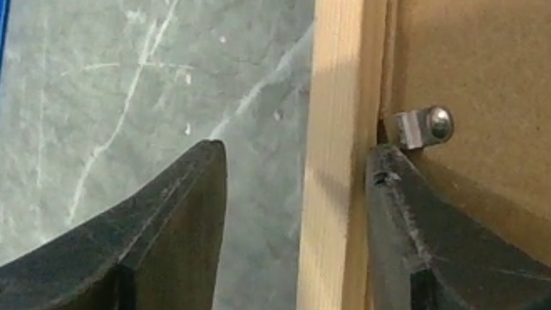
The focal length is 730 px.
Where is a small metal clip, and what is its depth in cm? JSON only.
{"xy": [422, 126], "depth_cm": 15.0}
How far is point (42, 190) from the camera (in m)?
0.320
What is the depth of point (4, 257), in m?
0.361
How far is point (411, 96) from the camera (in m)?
0.154
